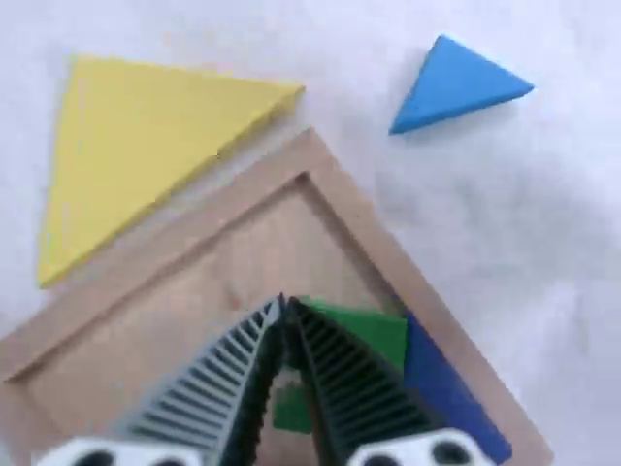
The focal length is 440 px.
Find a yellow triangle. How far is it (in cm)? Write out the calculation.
Location: (137, 146)
Edge pixels: (77, 56), (174, 191)
Apparent size = √((174 − 77)² + (191 − 56)²) = 166 px
True size ≈ 4.8 cm
Depth = focal length × true size ÷ apparent size = 440 × 4.8 ÷ 166 = 12.7 cm
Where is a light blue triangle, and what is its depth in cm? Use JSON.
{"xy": [456, 86], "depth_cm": 13.5}
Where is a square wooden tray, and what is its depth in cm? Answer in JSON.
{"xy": [361, 226], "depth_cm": 13.0}
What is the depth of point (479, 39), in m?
0.146
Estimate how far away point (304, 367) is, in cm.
10.6
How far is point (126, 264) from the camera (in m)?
0.124
